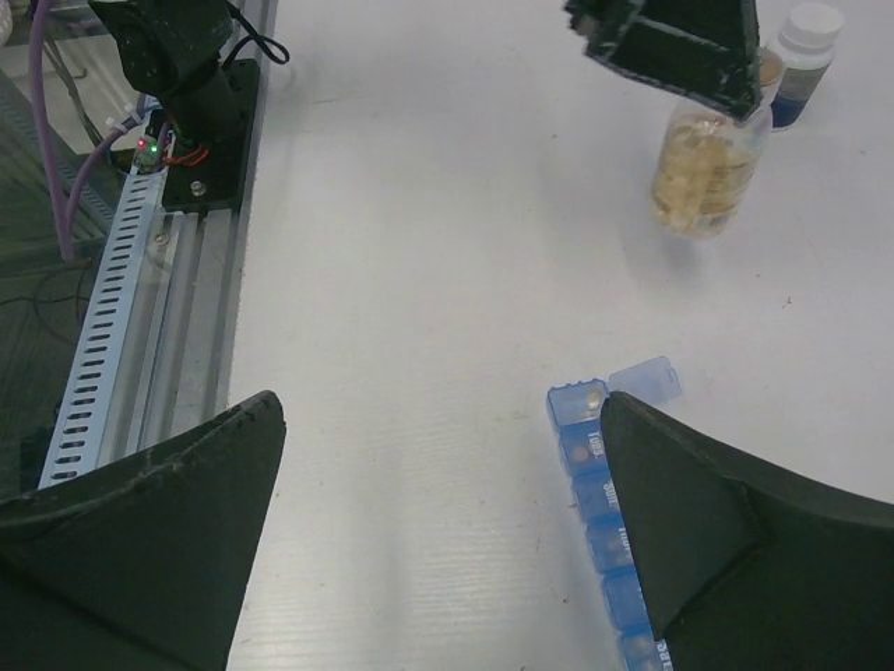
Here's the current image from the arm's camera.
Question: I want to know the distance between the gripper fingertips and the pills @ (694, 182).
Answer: 231 mm

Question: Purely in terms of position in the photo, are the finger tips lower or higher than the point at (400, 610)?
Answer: higher

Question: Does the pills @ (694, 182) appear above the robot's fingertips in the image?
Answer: yes

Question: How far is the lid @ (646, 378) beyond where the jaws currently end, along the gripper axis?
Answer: 116 mm

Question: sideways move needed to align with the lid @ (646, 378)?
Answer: 124 mm to the right

